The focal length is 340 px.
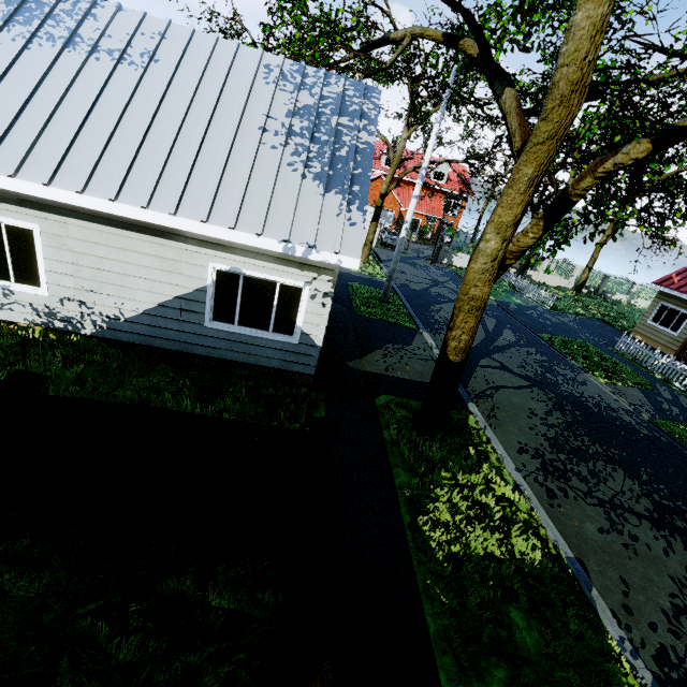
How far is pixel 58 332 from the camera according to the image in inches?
283

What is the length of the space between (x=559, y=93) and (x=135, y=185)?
265 inches

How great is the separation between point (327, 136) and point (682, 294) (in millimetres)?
22632

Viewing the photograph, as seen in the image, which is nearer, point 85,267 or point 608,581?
point 608,581

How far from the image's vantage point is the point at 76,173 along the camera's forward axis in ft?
18.8

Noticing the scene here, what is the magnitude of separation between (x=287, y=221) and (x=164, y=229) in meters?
2.30

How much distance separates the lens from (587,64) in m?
4.66

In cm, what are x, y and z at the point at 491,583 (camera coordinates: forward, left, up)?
(490, -210, -342)

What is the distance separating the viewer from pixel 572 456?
8.47m

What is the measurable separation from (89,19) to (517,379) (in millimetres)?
14445

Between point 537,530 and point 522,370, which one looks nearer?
point 537,530

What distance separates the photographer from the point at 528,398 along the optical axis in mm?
10742

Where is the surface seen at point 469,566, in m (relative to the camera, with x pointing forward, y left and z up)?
(5.05, -1.85, -3.27)

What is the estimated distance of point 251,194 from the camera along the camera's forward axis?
6340 millimetres

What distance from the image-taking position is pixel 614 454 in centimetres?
902

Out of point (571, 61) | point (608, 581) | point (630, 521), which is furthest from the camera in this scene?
point (630, 521)

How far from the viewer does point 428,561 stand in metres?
4.91

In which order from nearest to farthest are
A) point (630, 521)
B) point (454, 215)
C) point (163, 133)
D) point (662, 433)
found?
1. point (163, 133)
2. point (630, 521)
3. point (662, 433)
4. point (454, 215)

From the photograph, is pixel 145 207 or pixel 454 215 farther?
pixel 454 215

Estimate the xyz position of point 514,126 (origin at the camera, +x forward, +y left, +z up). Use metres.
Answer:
(5.66, -2.82, 3.58)

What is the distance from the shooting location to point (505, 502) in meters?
6.51

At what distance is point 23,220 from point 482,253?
26.9ft

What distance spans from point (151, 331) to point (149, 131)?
3796 millimetres
